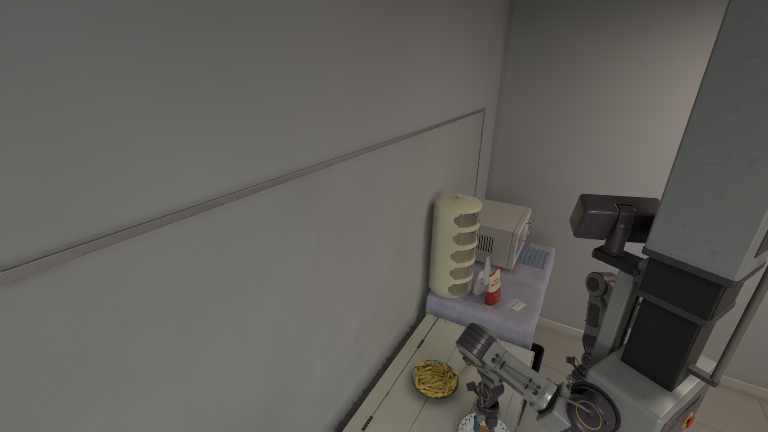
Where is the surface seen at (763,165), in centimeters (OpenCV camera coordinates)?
(60.8, -8.1, 55.6)

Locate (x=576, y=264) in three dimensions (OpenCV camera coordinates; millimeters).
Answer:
(1499, 378, 2705)

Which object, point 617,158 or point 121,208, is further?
point 617,158

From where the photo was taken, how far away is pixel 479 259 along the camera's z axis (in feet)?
7.33

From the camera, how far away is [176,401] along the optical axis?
2.446 ft

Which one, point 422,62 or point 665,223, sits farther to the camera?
point 422,62

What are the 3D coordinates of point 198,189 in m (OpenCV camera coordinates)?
(-0.370, -0.053, 0.692)

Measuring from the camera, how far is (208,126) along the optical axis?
26.90 inches

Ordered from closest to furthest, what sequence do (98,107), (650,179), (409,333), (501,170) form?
(98,107) → (409,333) → (650,179) → (501,170)

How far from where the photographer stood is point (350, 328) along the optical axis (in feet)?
4.42

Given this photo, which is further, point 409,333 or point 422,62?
point 409,333

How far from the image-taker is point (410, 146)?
58.06 inches

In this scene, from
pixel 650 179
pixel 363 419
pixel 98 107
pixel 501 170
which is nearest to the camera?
pixel 98 107

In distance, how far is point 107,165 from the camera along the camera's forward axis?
1.809 feet

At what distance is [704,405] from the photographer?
233.7 cm

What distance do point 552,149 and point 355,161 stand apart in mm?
1924

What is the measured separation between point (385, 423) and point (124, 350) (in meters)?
1.02

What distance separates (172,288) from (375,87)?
0.84m

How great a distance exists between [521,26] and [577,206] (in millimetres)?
1996

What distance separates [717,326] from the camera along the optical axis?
2.37 metres

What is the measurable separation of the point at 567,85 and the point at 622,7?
0.49 m

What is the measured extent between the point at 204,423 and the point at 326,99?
86.8cm

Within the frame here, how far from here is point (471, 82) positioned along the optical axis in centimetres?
199.4
